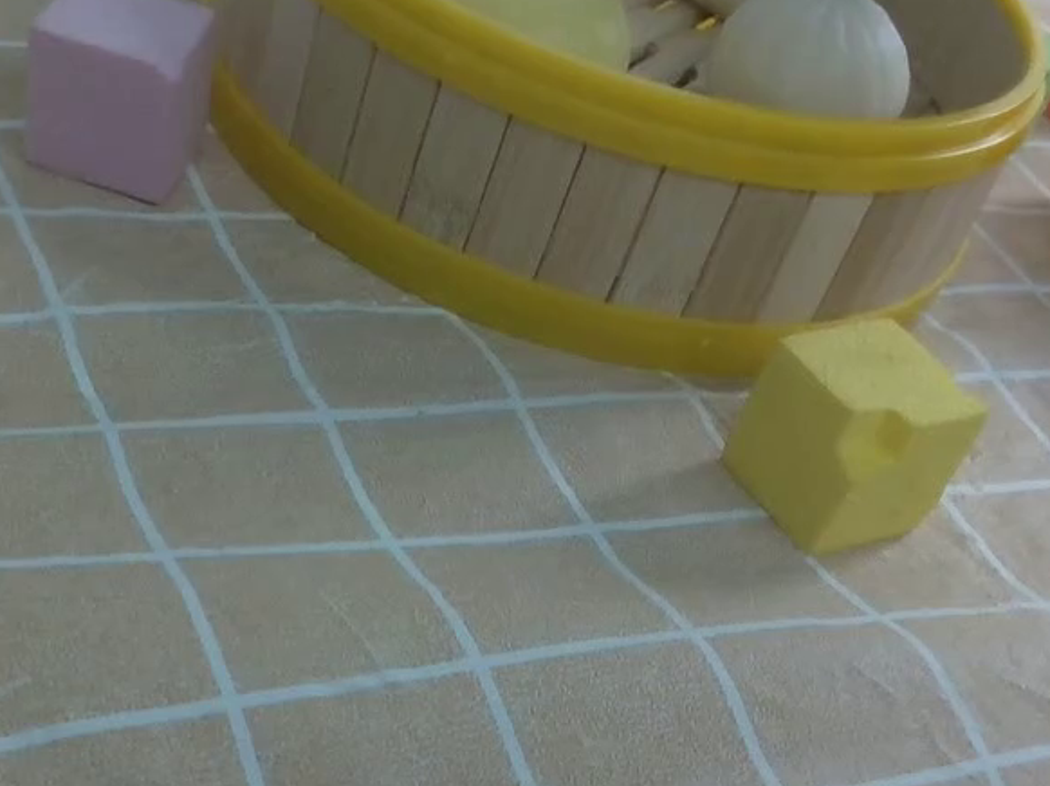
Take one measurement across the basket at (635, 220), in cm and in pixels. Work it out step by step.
Actual size ≈ 18.1 cm
Opposite edges: (233, 153), (1009, 153)
Size in the image = 1009 - 233 = 776 px
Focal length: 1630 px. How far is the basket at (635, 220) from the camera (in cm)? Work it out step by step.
Distance from the camera = focal length · actual size / size in the image = 1630 · 18.1 / 776 = 38.0 cm
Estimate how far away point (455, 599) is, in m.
0.306
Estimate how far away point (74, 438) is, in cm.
31.2
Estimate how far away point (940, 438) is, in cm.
33.6
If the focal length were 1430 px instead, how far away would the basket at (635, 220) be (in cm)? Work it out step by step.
Distance from the camera = focal length · actual size / size in the image = 1430 · 18.1 / 776 = 33.4 cm
